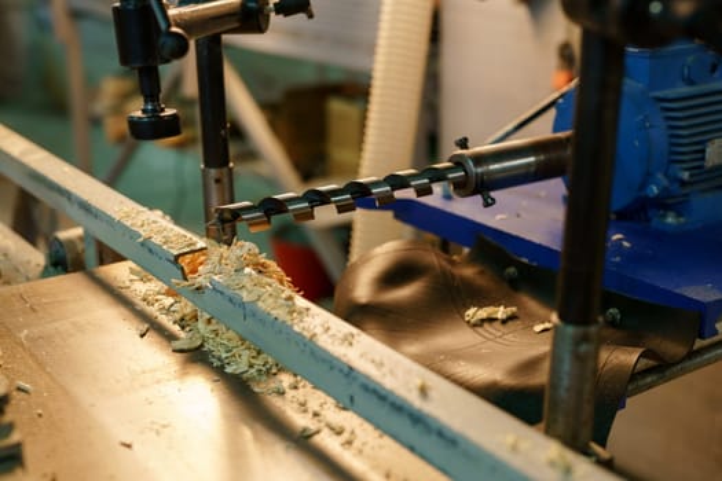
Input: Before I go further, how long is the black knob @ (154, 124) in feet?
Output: 0.2 ft
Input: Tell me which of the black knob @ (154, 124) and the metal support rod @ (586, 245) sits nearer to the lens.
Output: the metal support rod
